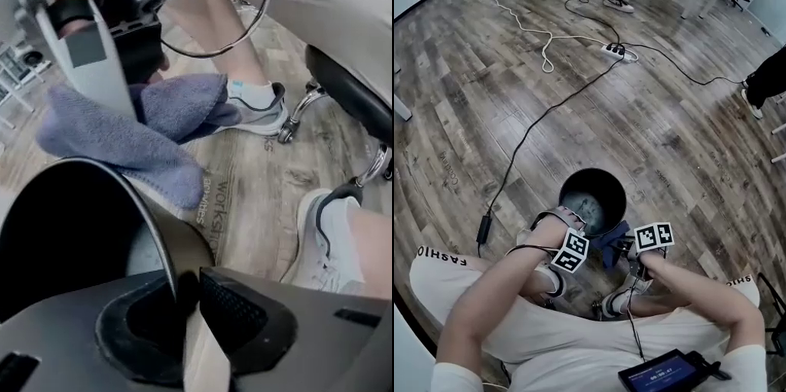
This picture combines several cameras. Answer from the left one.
What is the true 3D distance from the cloth seen at (133,139) to the surface at (326,193)? Answer: about 31.9 centimetres
Distance of the surface at (113,57) relative to the surface at (266,136)? Answer: about 37.7 centimetres
Which sits in front relative to the camera, the surface at (249,99) or the cloth seen at (133,139)? Answer: the cloth seen at (133,139)
Under 10 centimetres from the camera, the surface at (294,169)? (yes/no) Answer: no
How far away from the viewer does the surface at (94,102) sit? Answer: about 6.9 centimetres
